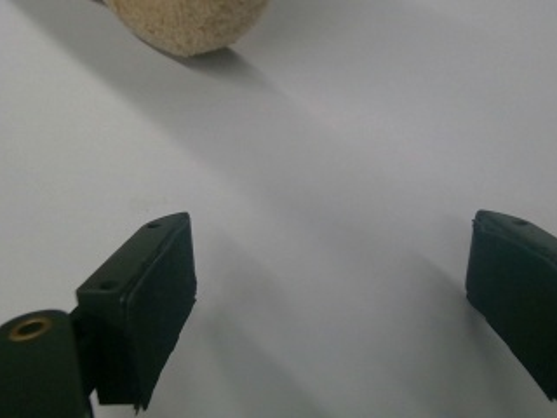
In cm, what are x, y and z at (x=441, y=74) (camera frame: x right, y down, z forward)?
(7.0, -5.8, 15.9)

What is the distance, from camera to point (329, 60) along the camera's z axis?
0.17 metres

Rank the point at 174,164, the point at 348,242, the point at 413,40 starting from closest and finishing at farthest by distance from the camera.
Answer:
the point at 348,242 → the point at 174,164 → the point at 413,40

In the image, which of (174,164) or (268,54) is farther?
(268,54)

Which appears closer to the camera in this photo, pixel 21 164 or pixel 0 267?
pixel 0 267

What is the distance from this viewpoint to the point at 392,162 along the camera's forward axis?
0.449ft

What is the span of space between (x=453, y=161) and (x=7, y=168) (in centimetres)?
17.0

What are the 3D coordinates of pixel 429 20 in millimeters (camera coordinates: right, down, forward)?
(73, -91, 178)

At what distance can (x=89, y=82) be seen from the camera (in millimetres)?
174

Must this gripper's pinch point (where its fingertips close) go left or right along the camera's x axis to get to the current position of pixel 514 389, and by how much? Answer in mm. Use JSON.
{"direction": "right", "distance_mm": 48}

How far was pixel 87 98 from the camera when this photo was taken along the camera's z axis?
0.552 feet

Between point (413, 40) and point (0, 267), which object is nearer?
point (0, 267)

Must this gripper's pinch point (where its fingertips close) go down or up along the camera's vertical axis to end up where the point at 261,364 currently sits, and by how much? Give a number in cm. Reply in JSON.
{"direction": "down", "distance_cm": 3.7}

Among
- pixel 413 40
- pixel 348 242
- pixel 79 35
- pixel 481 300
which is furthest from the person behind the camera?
pixel 79 35

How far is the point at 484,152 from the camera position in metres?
0.14

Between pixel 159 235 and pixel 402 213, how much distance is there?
0.262 ft

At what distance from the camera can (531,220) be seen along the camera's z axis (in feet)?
0.40

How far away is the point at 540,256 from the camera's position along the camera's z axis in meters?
0.07

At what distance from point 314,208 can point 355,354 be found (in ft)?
0.16

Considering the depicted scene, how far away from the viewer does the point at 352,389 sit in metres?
0.10

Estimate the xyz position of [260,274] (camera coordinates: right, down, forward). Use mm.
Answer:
(-6, 20, 119)

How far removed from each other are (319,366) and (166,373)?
0.140 feet

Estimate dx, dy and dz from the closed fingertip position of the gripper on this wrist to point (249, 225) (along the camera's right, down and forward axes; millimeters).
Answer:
(-24, -1, 17)

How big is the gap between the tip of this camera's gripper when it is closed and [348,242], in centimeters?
1.4

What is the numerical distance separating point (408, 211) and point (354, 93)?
0.06 metres

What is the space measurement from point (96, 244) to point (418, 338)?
107 millimetres

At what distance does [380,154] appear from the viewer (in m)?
0.14
